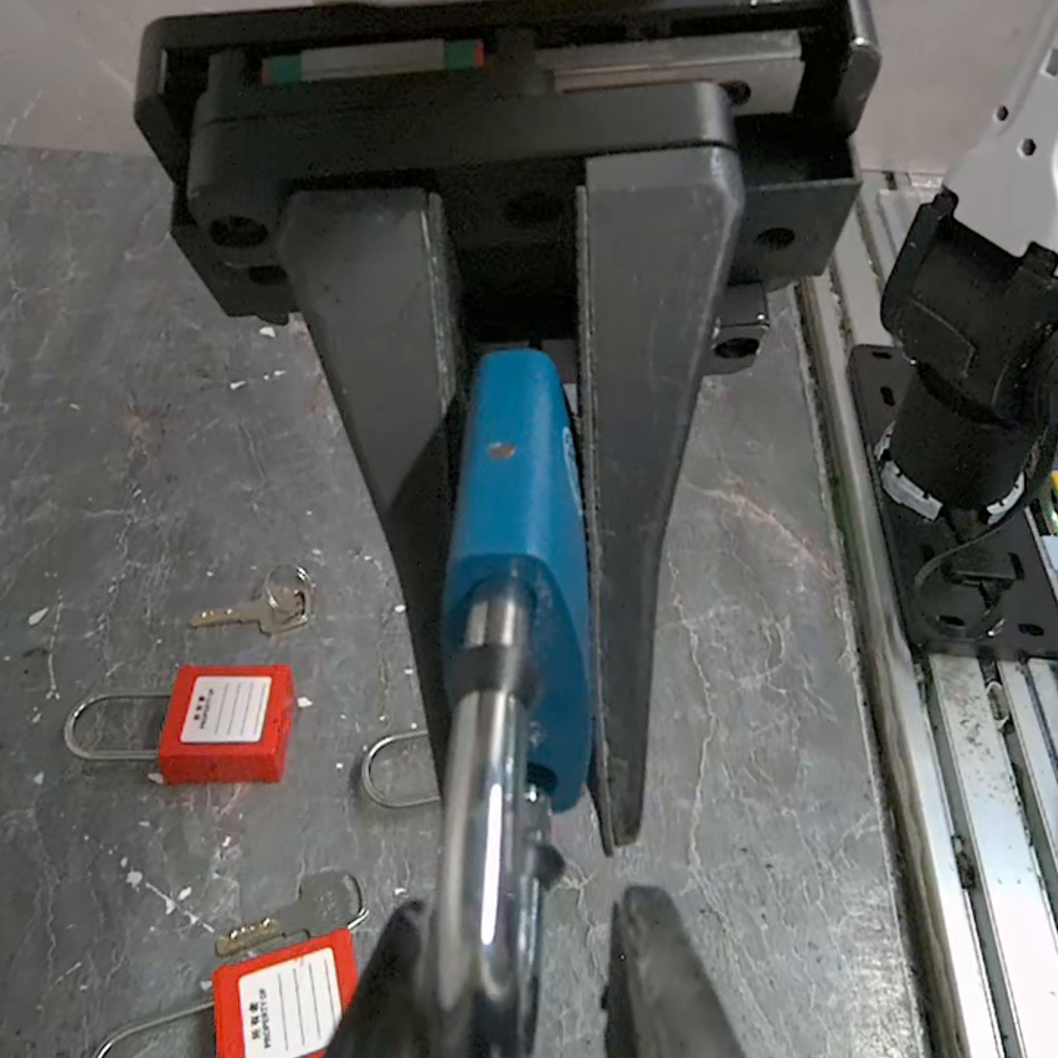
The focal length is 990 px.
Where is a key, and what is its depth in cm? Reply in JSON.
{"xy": [329, 900], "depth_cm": 35.7}
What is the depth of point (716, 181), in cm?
12.2
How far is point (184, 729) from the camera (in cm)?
38.2
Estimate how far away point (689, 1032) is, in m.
0.075
